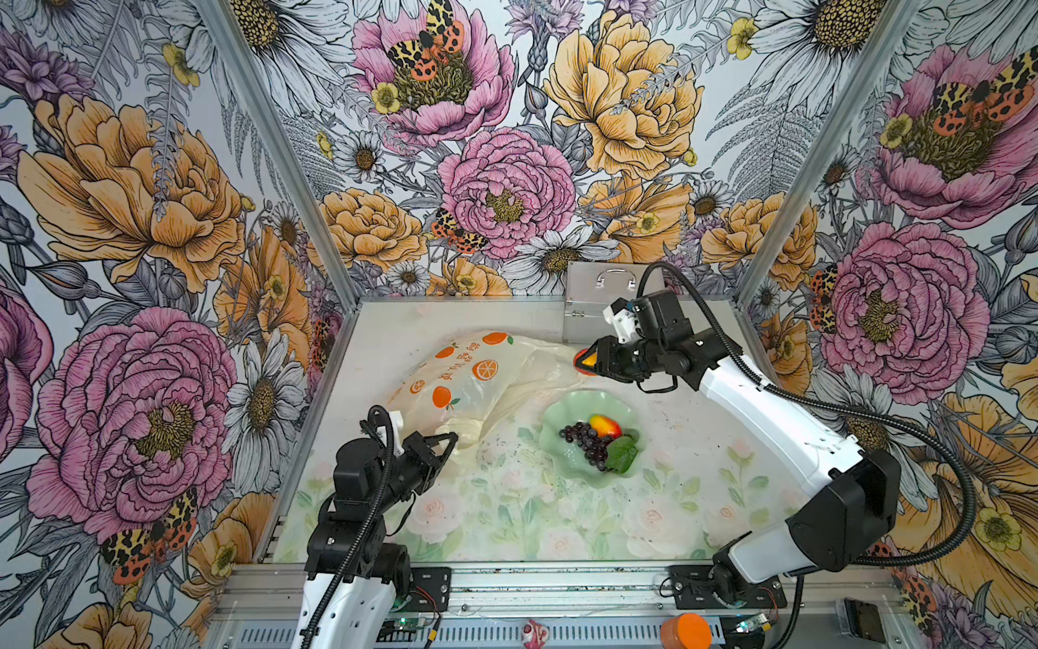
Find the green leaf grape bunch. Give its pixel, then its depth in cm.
(614, 454), 84.8 cm
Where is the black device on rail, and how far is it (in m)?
(857, 618), 0.705 m
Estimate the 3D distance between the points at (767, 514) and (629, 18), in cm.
100.8
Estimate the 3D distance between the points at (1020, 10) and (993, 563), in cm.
78.7
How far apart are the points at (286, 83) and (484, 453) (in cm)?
87.9
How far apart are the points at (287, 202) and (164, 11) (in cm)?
37.5
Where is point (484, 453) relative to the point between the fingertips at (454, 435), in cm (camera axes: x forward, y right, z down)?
17.9, 3.5, 8.4
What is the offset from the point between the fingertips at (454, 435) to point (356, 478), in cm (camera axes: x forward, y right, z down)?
-21.2, -8.9, 0.5
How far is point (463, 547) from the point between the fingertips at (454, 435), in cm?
23.6
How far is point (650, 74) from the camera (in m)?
0.838
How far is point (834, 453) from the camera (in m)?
0.446
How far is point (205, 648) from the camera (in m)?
0.703
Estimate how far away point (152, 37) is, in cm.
62.3
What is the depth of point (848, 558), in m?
0.435
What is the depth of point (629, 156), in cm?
95.9
